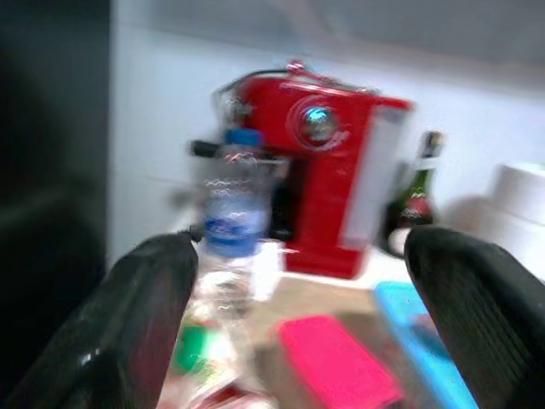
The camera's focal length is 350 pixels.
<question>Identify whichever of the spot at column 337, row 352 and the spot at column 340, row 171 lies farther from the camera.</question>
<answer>spot at column 340, row 171</answer>
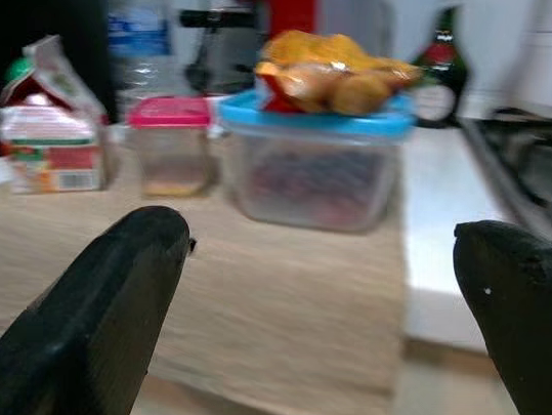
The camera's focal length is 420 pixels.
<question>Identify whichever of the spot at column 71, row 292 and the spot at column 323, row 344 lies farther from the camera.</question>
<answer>spot at column 323, row 344</answer>
